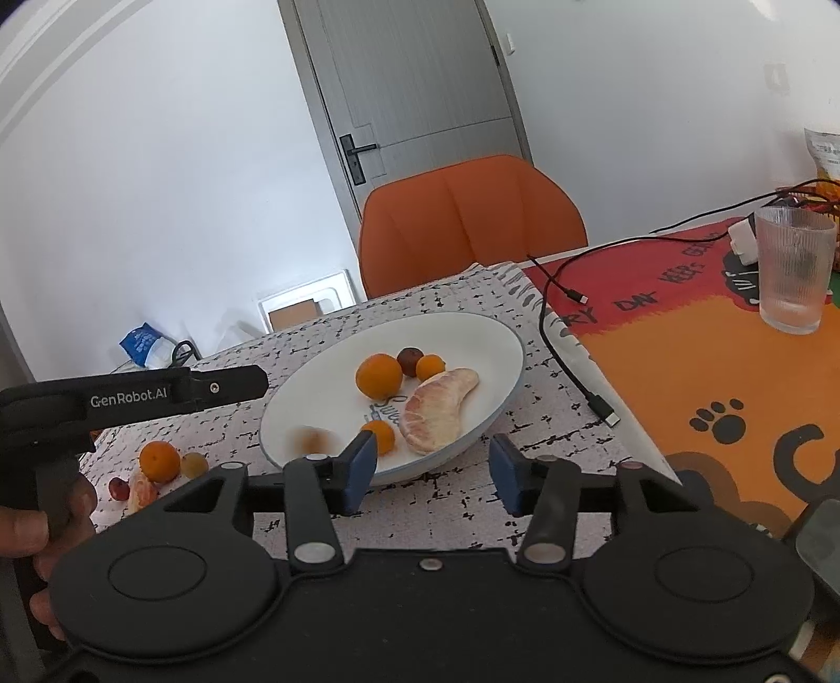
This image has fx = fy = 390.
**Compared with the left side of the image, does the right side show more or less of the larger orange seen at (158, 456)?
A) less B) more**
A

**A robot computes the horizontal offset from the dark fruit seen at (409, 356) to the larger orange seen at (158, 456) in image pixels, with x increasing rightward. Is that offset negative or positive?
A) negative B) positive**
A

